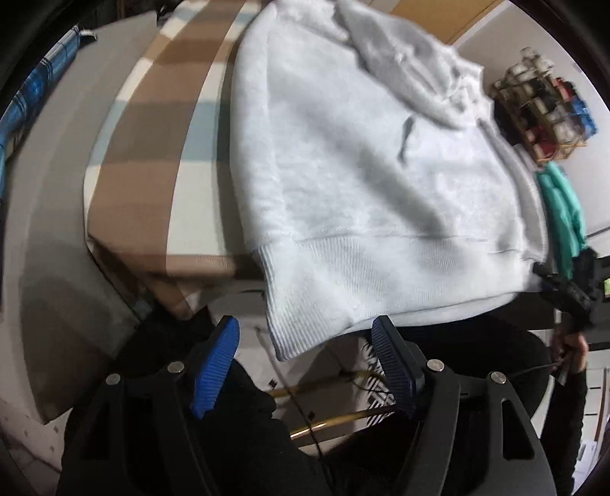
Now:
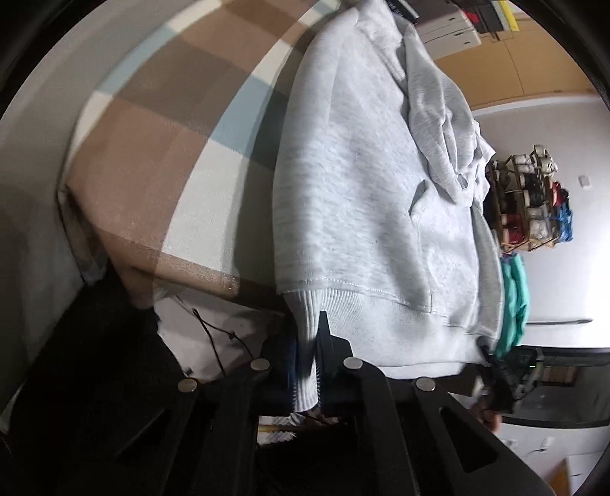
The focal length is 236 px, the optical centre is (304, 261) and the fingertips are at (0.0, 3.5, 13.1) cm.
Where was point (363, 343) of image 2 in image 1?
[385, 286]
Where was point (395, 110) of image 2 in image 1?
[350, 67]
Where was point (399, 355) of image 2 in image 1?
[440, 293]
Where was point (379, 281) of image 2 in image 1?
[381, 220]
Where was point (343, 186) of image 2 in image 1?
[307, 148]
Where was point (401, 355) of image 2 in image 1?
[443, 292]
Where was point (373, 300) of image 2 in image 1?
[380, 240]
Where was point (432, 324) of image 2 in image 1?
[467, 250]
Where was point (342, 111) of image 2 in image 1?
[281, 87]
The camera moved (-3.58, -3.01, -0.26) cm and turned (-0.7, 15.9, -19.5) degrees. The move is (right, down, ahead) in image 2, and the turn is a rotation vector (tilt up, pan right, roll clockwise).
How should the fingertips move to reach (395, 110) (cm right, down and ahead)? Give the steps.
Same point in image 1: (350, 67)
Lens distortion: too large to triangulate
Depth by eye ~ 21.2 cm
Right of the camera ~ 10.3 cm
Down from the camera ~ -17.0 cm
From the fingertips = (right, down, depth) - fingertips = (10.3, -17.0, 21.2) - (0.0, 3.5, 13.1) = (10.3, -20.5, 8.1) cm
Is that point where the fingertips would close? no
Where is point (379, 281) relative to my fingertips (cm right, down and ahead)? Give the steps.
Same point in image 1: (381, 220)
Lens distortion: small
Without the rotation = (381, 220) rotated by (0.7, -15.9, 19.5) degrees = (323, 235)
Disparity in x = 323 - 379 = -56 px
Pixels from centre = 323 - 304 = 19 px
Depth = (focal length * move right - pixels from centre * move ahead) / disparity = (236 * (-3.58) - 19 * (-0.26)) / (-56) = (-844.88 - (-4.94)) / (-56) = -839.94 / (-56) = 15.0 cm
Right of the camera = (x - centre x) * depth / focal length = (379 - 304) * 15.0 / 236 = 4.8 cm
Down from the camera = (y - centre y) * depth / focal length = (281 - 261) * 15.0 / 236 = 1.3 cm
From the fingertips = (right, down, depth) - fingertips = (4.8, 1.3, 15.0) - (0.0, 3.5, 13.1) = (4.8, -2.2, 1.9) cm
Is that point where the fingertips would close? no
